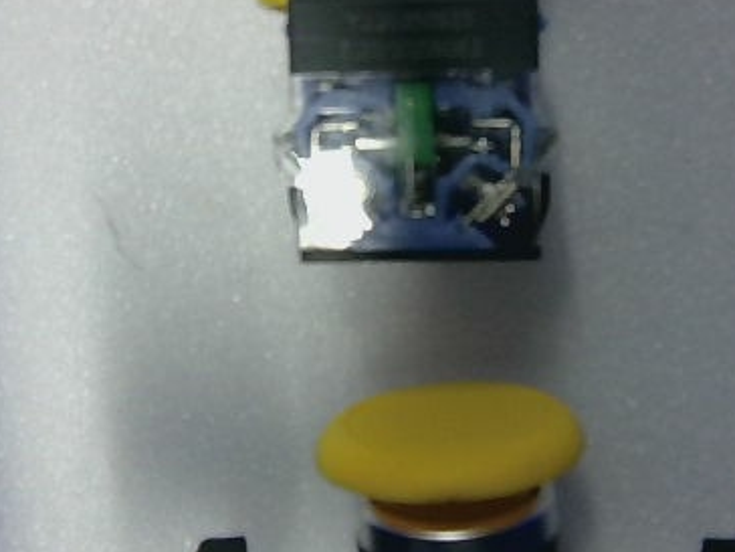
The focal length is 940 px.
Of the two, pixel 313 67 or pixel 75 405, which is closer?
pixel 313 67

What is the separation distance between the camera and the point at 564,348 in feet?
0.505

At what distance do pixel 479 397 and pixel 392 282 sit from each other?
0.024 meters

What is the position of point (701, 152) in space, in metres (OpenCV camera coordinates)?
(0.054, -0.020, 0.147)

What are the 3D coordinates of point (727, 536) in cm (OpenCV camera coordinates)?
(6.0, 4.3, 15.5)

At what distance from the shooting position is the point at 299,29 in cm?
12.0

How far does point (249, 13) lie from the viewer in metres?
0.151

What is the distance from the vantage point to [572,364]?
0.154 meters

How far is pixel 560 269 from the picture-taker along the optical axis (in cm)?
15.2

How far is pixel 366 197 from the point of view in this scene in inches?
4.91

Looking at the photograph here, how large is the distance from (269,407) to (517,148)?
0.065 meters

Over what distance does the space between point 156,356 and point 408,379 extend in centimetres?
4.3

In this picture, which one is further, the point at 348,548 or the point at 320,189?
the point at 348,548

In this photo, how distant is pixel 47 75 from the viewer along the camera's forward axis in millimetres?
156

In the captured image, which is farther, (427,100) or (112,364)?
(112,364)

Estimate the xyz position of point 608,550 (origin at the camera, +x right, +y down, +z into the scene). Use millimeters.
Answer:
(41, 46, 157)

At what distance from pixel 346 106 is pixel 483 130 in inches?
0.72

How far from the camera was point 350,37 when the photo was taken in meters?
0.120

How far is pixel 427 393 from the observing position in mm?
153
